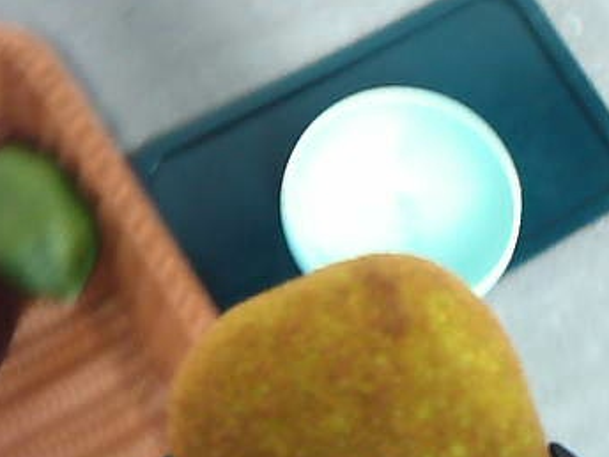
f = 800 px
Point 374,323 vs the bowl at 397,188: is the first one farther from the camera?
=> No
depth of point 498,195
=> 41.9 centimetres
Need to know if point 422,452 is further from the camera than the plate at 570,117.
=> No
In this picture, how far from the camera is point 94,147?
=> 40.0 centimetres
If I'm looking through this camera, how far away is point 268,367?
=> 10.2 centimetres
How far away from the viewer does point 117,259 sit?
=> 41.1 centimetres
Estimate the camera's range to point 239,367.
=> 10.4 centimetres
Say how far the plate at 570,117 is from point 374,323.
=> 41.5 centimetres
